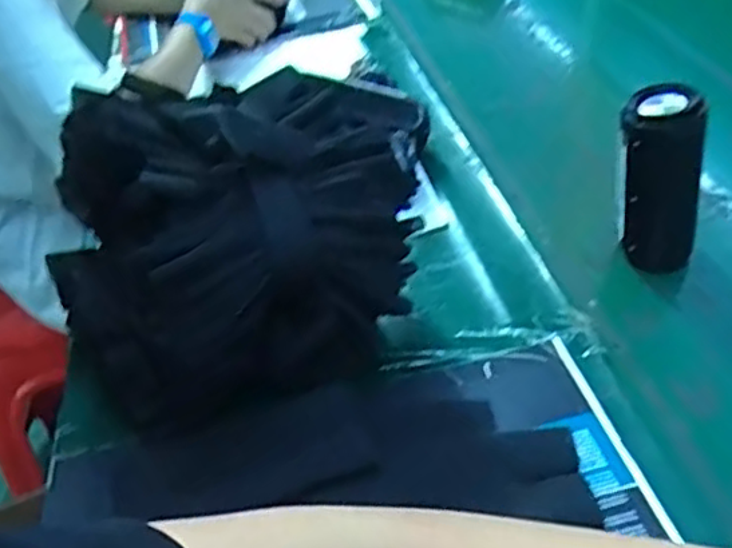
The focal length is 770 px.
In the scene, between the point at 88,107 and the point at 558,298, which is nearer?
the point at 88,107

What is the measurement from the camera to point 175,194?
1.453ft

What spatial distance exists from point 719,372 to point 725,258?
13.0cm

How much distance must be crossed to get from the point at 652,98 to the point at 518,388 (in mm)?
236

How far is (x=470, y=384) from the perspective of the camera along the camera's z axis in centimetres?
54.6

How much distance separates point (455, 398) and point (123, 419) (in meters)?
0.229

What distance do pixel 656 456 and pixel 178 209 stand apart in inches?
13.16

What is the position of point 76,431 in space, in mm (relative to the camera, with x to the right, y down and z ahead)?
(-205, 112, 549)

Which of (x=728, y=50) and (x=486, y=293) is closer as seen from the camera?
(x=486, y=293)

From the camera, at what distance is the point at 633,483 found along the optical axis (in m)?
0.472

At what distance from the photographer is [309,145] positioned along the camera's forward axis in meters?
0.493

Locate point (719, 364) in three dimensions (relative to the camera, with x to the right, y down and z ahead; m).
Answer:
(0.254, 0.065, 0.549)

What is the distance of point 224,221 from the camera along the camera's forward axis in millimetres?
457

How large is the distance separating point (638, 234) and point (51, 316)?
752 millimetres

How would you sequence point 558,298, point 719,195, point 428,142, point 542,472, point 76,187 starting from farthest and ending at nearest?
1. point 428,142
2. point 719,195
3. point 558,298
4. point 76,187
5. point 542,472

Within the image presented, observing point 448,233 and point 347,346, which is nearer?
point 347,346

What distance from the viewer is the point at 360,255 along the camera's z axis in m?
0.505

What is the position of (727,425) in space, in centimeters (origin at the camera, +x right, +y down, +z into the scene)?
(23.9, 10.1, 50.5)

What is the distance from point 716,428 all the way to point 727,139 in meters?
0.333

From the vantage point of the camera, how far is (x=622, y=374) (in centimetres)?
54.2

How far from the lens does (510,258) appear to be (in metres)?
0.633

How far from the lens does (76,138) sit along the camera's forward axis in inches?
20.50

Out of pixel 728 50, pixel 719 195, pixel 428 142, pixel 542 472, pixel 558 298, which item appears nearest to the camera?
pixel 542 472
